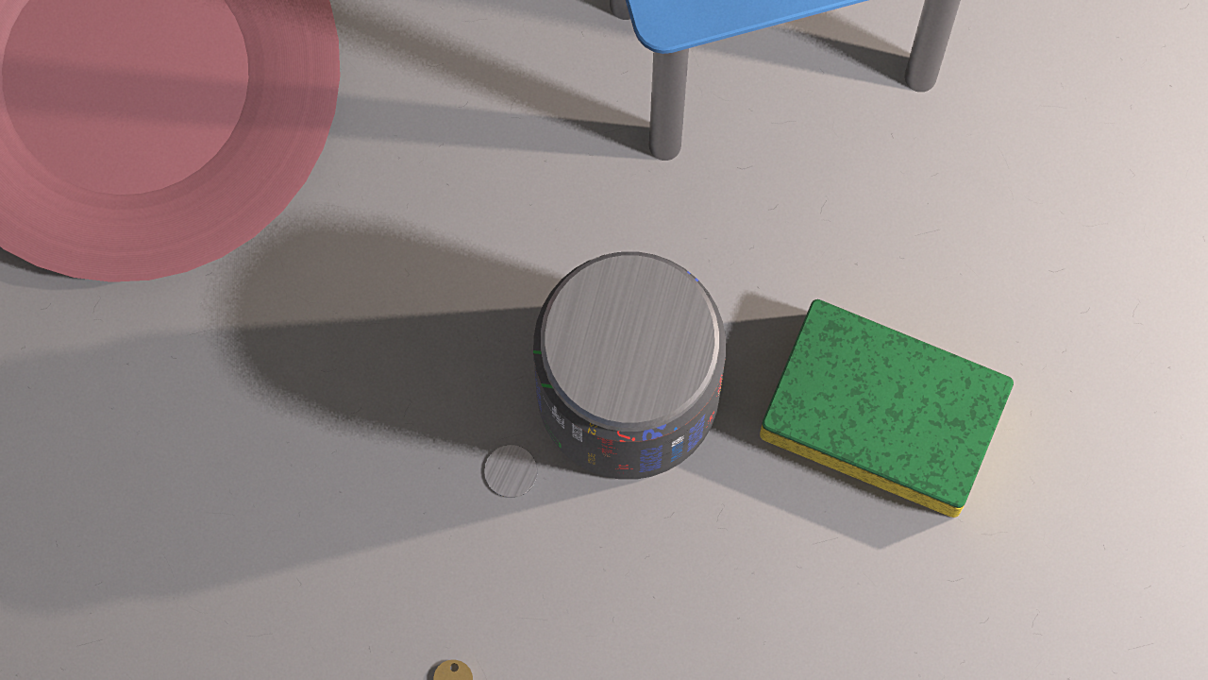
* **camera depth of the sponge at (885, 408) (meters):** 2.35
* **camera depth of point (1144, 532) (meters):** 2.38
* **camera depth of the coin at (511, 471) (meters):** 2.39
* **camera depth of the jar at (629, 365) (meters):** 2.25
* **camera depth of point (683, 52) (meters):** 2.20
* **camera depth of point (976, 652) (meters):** 2.37
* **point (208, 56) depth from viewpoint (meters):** 2.42
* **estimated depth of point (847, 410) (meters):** 2.35
